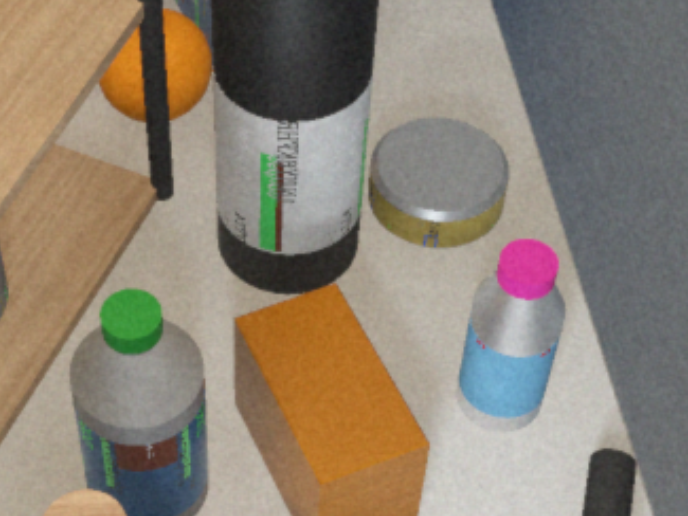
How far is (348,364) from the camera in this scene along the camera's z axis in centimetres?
83.4

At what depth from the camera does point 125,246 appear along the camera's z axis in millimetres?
982

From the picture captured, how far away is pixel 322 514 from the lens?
2.684 ft

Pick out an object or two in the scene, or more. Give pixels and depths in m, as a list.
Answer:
- block (329, 421): 0.813 m
- bottle (511, 339): 0.847 m

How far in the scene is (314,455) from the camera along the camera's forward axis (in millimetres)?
800
